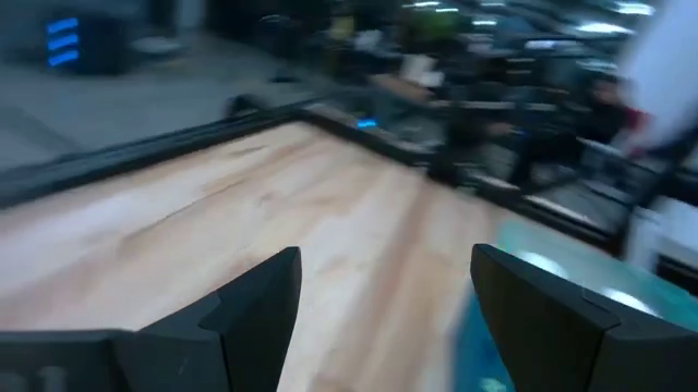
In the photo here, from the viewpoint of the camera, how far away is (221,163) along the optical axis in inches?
20.66

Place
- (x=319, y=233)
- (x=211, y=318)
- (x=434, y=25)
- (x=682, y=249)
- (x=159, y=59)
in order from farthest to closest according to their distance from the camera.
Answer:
(x=159, y=59) → (x=434, y=25) → (x=682, y=249) → (x=319, y=233) → (x=211, y=318)

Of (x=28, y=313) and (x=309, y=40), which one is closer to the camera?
(x=28, y=313)

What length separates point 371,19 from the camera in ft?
11.996

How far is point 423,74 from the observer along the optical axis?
2.437m

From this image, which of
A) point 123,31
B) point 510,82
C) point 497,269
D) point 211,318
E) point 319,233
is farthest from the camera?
point 123,31

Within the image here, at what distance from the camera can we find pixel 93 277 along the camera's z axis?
0.289m

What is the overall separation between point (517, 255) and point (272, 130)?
506 mm

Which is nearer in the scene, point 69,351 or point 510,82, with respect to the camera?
point 69,351

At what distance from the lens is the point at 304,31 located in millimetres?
4334

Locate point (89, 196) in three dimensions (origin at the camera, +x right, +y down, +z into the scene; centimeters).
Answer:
(-27.9, -0.3, 37.2)

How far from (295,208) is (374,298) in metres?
0.173

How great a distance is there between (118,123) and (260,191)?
7.871ft

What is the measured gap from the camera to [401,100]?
7.120ft

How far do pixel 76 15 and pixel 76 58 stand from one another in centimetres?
32.2

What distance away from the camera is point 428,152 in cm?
77.7

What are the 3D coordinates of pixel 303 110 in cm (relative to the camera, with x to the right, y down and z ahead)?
(-11.3, -20.7, 82.3)

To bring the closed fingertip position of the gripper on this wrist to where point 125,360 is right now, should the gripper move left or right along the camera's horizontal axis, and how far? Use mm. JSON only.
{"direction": "left", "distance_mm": 34}

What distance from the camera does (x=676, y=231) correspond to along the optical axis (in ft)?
2.417

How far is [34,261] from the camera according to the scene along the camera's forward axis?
285 mm

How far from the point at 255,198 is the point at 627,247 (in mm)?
712

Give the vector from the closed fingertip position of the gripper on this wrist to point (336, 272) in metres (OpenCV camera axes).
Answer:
(-0.028, 0.062, 0.279)

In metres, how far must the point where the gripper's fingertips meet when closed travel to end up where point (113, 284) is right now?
0.278

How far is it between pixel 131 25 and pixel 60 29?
552 mm

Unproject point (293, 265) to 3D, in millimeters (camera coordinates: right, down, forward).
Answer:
(-15, 17, 93)

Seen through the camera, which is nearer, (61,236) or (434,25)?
(61,236)

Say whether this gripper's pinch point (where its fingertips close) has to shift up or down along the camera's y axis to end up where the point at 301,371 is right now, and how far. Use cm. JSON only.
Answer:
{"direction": "down", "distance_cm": 11.5}
